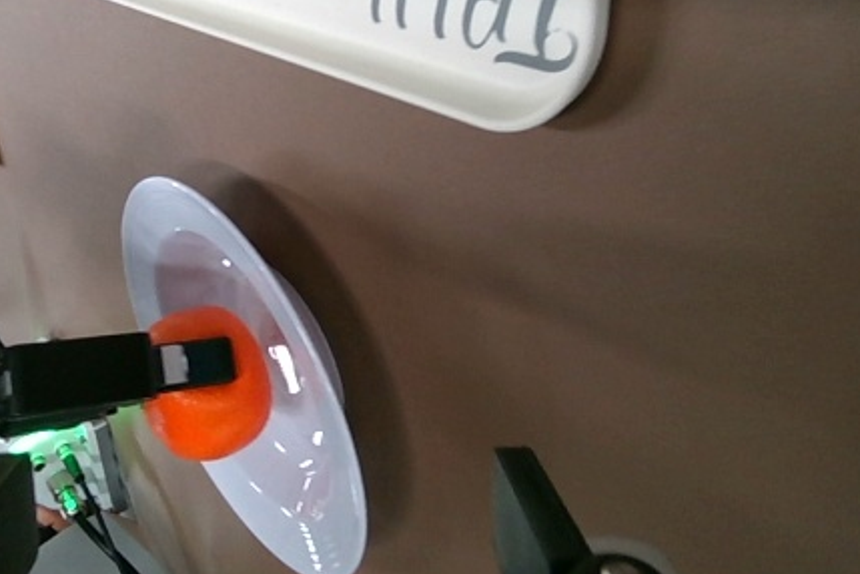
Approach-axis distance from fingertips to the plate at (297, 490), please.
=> around 225 mm
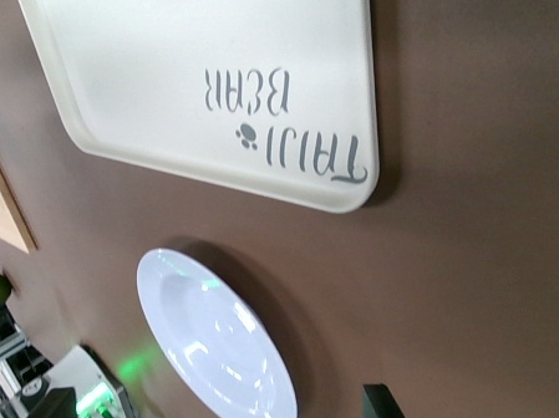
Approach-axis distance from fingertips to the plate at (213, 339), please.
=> around 337 mm
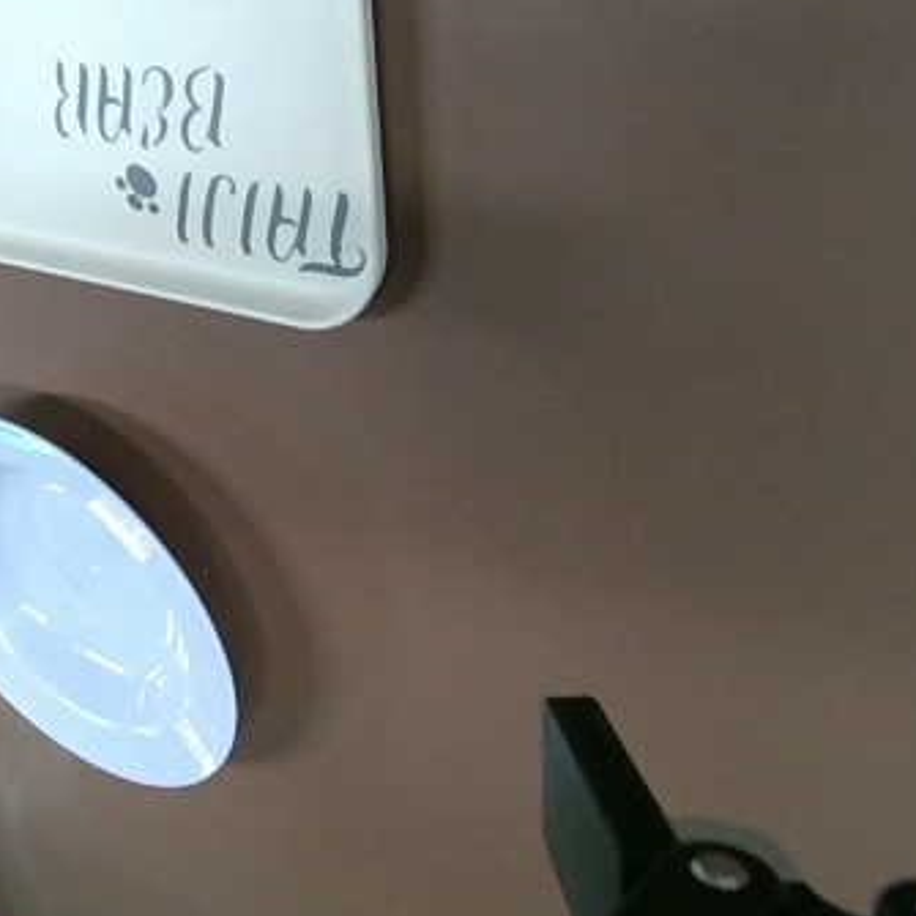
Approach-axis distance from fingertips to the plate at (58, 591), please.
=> around 376 mm
